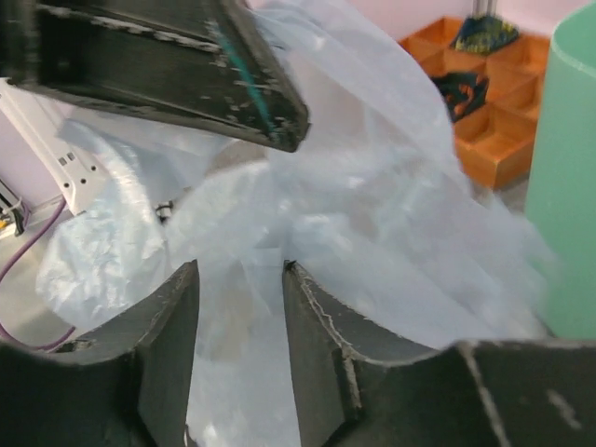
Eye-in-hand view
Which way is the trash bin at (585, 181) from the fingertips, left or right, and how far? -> 21.2 cm to the right
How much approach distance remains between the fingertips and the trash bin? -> 9.5 cm
